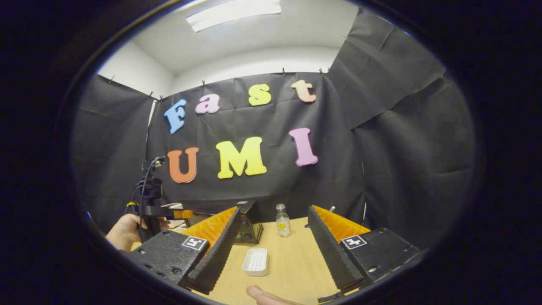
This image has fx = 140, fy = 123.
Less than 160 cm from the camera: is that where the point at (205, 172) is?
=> Yes.
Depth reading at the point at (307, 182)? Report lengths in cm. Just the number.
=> 92.6
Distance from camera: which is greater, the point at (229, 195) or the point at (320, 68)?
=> point at (320, 68)
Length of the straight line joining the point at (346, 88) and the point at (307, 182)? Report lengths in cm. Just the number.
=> 90.7
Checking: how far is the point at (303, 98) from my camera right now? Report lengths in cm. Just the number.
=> 105.6
